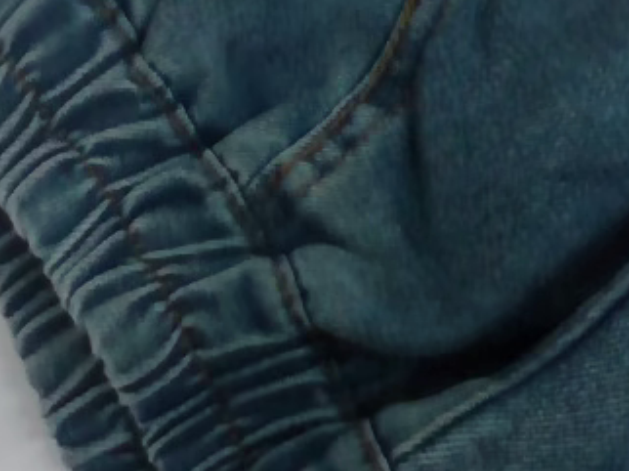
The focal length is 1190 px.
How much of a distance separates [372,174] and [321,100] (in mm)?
18

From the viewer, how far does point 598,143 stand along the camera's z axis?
8.97 inches

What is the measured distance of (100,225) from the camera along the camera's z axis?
22.3 cm

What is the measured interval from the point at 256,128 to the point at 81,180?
35 millimetres

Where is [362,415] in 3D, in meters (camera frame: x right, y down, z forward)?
(0.009, 0.033, 0.216)

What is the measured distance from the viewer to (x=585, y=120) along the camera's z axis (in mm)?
229

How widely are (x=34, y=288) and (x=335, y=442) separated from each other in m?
0.068

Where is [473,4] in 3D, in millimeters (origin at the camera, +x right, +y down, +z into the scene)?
(31, -45, 238)

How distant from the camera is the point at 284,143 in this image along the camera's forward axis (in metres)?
0.231

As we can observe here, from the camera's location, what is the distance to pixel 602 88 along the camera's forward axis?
230 millimetres

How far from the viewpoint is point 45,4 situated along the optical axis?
232mm

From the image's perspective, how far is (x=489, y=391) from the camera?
20.2 centimetres

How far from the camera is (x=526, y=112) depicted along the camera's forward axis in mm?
230

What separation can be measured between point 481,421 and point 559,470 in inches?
0.59
